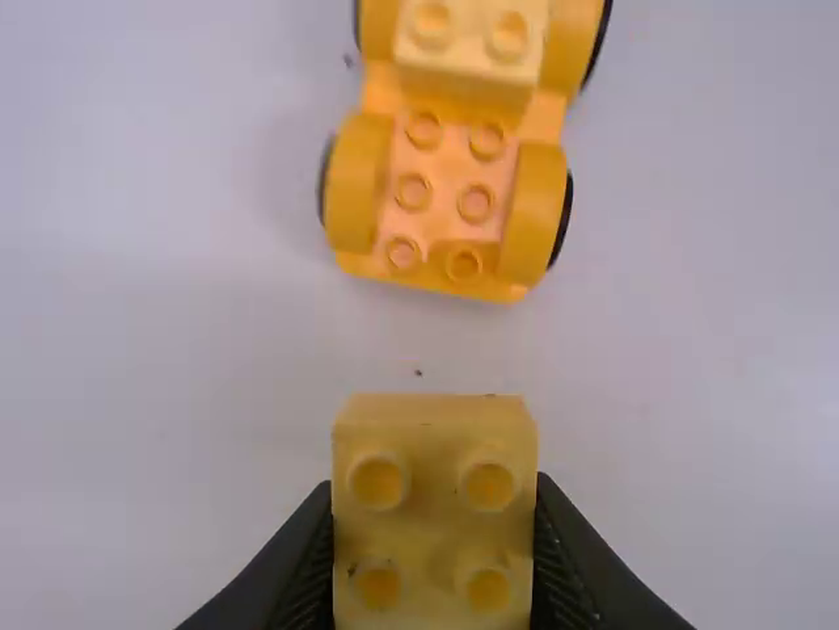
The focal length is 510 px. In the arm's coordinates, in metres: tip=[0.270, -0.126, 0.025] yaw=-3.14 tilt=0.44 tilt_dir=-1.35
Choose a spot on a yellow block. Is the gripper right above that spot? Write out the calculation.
Yellow block: pixel (435, 505)
Going straight down, the gripper lands at: (433, 505)
Gap right in the image ~ 0.002 m
Gap up in the image ~ 0.006 m
Image right, in the arm's axes = (cos(yaw), sin(yaw)) = (cos(-3.14), sin(-3.14)) = (-1.000, -0.002)
Image up, in the arm's axes = (-sin(yaw), cos(yaw)) = (0.002, -1.000)
Move = gap right * image right + gap up * image up = 0.002 * (-1.000, -0.002) + 0.006 * (0.002, -1.000) = (-0.002, -0.006) m
Target = tip + move = (0.270, -0.126) + (-0.002, -0.006) = (0.268, -0.132) m
Distance to move = sqrt((-0.002)**2 + (-0.006)**2) = 0.006 m
Lined up (within 0.02 m)? 0.006 < 0.02, so yes
